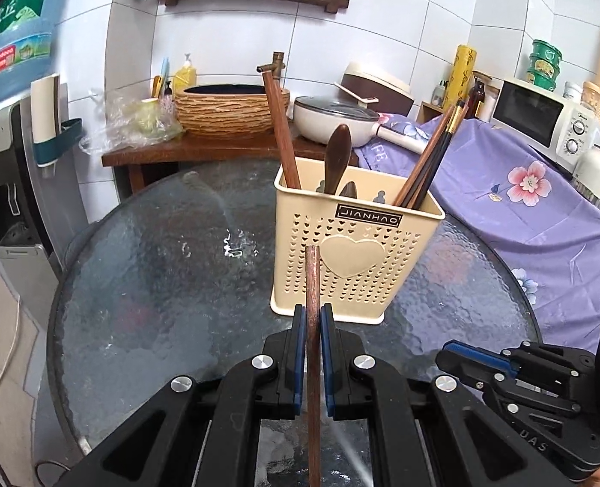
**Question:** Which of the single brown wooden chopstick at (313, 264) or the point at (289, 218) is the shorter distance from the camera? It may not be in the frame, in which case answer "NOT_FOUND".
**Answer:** the single brown wooden chopstick at (313, 264)

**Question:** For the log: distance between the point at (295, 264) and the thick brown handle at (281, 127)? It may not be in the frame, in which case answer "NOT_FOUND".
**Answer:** 12.1 cm

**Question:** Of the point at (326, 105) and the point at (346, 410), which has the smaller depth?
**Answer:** the point at (346, 410)

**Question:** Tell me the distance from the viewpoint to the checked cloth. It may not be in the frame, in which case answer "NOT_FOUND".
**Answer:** NOT_FOUND

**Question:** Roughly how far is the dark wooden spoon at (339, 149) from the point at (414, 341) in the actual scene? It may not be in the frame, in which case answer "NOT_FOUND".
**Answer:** 24.5 cm

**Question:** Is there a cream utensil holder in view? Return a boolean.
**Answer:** true

